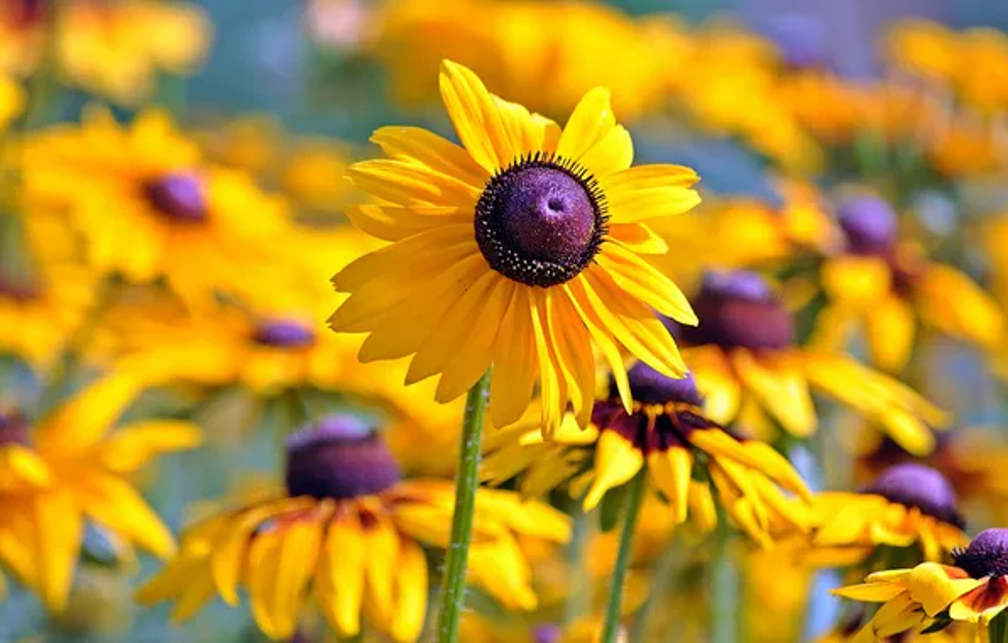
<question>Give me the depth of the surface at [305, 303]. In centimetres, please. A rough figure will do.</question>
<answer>About 60 cm.</answer>
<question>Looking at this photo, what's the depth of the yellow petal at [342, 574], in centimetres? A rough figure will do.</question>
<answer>About 44 cm.</answer>
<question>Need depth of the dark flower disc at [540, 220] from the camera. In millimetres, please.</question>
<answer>About 382 mm.</answer>
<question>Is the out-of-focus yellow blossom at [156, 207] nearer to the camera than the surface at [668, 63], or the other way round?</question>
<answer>The out-of-focus yellow blossom at [156, 207].</answer>
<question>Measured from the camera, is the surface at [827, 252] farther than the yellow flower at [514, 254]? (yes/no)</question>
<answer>Yes.</answer>
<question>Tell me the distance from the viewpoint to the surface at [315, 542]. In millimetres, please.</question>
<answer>About 442 mm.</answer>
